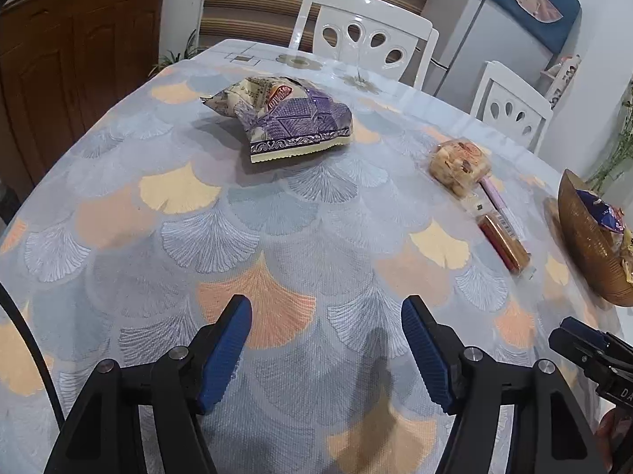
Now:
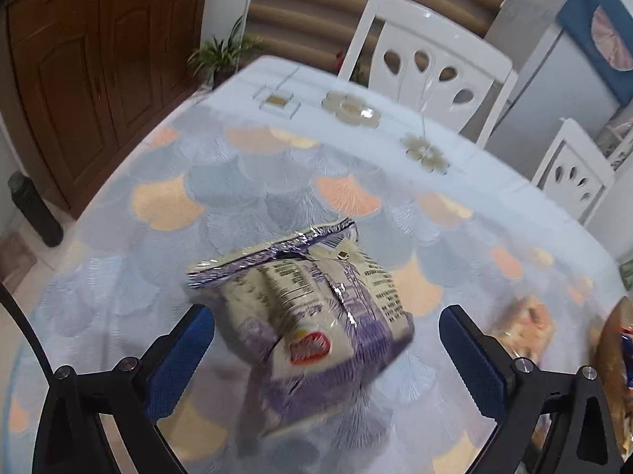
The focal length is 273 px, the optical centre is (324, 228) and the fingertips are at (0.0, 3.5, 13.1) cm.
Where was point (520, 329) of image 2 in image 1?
[452, 149]
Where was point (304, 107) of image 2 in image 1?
[263, 61]
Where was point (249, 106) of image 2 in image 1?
[222, 61]
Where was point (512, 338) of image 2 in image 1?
[445, 152]
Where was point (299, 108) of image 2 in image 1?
[259, 62]
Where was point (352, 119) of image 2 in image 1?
[301, 66]
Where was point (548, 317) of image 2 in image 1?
[482, 152]
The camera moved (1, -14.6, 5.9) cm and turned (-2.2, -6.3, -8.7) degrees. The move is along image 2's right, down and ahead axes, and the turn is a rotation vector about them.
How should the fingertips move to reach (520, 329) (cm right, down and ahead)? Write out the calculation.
Match in image 1: (452, 149)
Lens distortion: too large to triangulate
Depth by eye ≈ 16.3 cm
Right of the camera ≈ 15.5 cm
Down from the camera ≈ 7.9 cm
From the fingertips = (right, down, depth) - fingertips = (15.5, 7.9, 16.3) - (0.0, 3.5, 13.1) = (15.5, 4.4, 3.2) cm
Between the fingers? no
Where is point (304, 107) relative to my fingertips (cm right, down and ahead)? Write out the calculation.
Match in image 1: (263, 61)
Lens distortion: too large to triangulate
Depth by eye ≈ 30.7 cm
Right of the camera ≈ -2.4 cm
Down from the camera ≈ -14.7 cm
From the fingertips = (right, down, depth) - fingertips = (-2.4, -14.7, 30.7) - (0.0, 3.5, 13.1) = (-2.4, -18.2, 17.6) cm
Between the fingers? no
